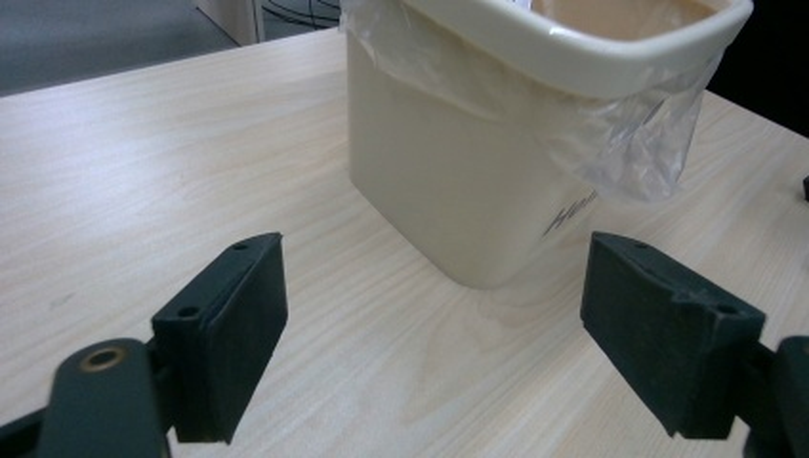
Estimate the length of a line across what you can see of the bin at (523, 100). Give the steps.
Physical span ≈ 18.5 cm
Opposite edges: (350, 144), (687, 144)
Span in pixels = 687 − 350 = 337 px
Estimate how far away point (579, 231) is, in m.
0.29
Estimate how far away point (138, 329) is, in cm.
20.2
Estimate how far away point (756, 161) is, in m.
0.39
